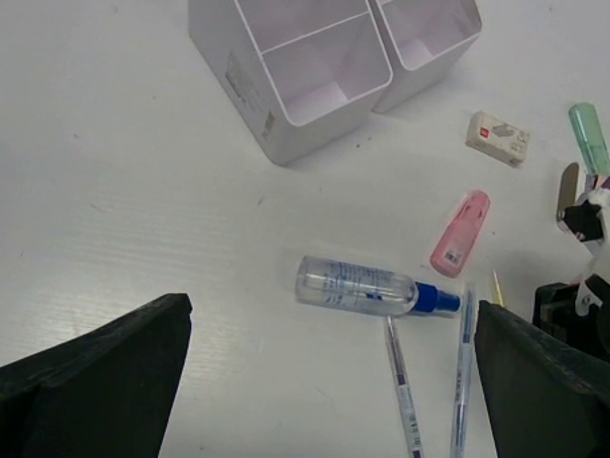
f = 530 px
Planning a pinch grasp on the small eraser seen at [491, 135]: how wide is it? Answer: Around 33 mm
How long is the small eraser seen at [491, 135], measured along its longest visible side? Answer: Around 57 mm
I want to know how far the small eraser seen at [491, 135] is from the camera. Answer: Around 473 mm
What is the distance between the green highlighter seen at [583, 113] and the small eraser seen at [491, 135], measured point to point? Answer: Around 123 mm
